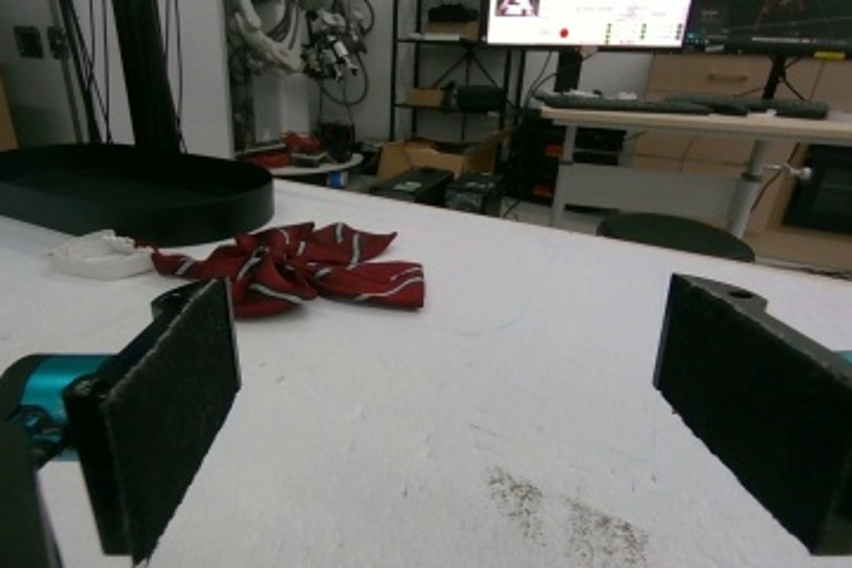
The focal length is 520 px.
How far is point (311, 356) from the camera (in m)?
0.24
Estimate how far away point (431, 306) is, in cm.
29.1
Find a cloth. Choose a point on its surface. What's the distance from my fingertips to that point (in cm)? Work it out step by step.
Where the fingertips would meet: pixel (433, 313), depth ≈ 11.2 cm
Cloth: pixel (294, 263), depth ≈ 30.9 cm
Ahead = object depth - fingertip depth = 30.9 - 11.2 = 19.7 cm
Right of the fingertips ≈ -6.8 cm
Down from the fingertips ≈ -1.8 cm
Straight-line distance = sqrt(ahead^2 + right^2 + down^2) = sqrt(19.7^2 + (-6.8)^2 + (-1.8)^2) = 20.9 cm
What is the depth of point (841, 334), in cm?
27.6
